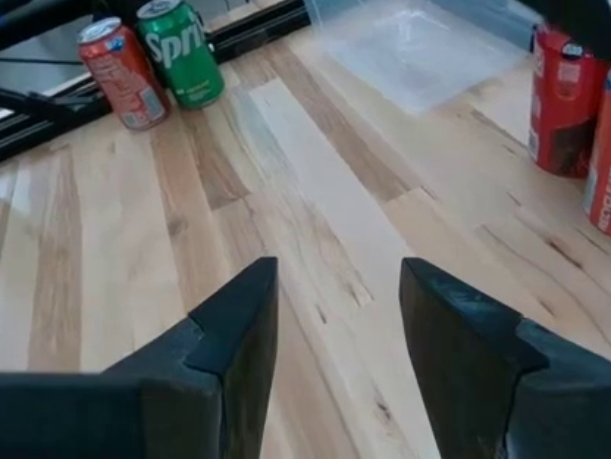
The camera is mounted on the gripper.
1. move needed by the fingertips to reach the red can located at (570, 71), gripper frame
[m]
0.161 m to the right, 0.027 m up, 0.208 m forward
